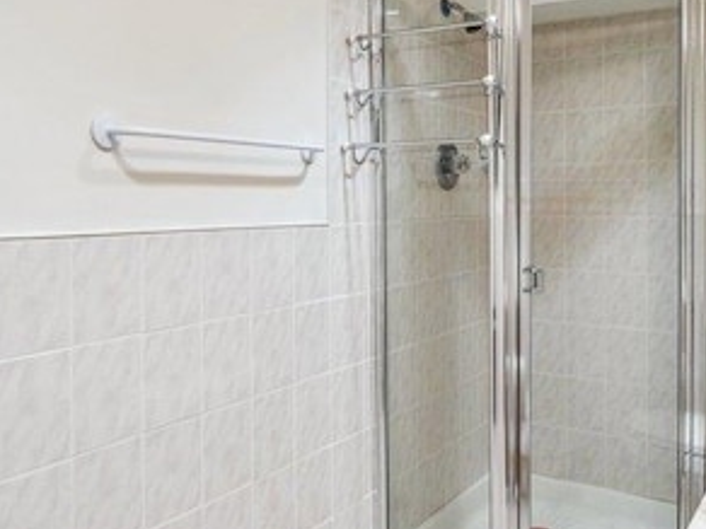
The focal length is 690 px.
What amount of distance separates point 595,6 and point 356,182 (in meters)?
0.98

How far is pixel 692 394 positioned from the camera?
2.15 m

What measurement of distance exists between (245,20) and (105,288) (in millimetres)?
776

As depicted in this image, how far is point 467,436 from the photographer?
2221 mm

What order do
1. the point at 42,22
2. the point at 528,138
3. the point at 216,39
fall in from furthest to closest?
the point at 528,138
the point at 216,39
the point at 42,22

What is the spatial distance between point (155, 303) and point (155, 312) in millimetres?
21

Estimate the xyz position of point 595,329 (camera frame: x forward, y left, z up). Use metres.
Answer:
(2.46, -0.90, -0.24)

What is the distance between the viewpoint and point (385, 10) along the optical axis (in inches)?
87.5

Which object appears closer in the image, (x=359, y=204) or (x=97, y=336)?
(x=97, y=336)

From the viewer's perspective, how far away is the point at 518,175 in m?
2.00

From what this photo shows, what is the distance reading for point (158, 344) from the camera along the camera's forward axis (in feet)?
5.24

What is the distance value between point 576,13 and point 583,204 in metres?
0.66

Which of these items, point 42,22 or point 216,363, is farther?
point 216,363

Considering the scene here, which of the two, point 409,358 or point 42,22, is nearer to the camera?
point 42,22

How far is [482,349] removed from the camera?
6.98 feet

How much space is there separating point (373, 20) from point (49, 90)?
3.72ft

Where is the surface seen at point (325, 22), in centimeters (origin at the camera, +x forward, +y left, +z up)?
(203, 7, 72)

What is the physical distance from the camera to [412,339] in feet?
7.70

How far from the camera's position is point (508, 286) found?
79.6 inches

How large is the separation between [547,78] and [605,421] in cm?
127

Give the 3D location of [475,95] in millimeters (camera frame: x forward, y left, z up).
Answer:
(2050, -380, 520)

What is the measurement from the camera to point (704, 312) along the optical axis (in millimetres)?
2180

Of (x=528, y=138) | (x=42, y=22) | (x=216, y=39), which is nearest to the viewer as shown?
(x=42, y=22)
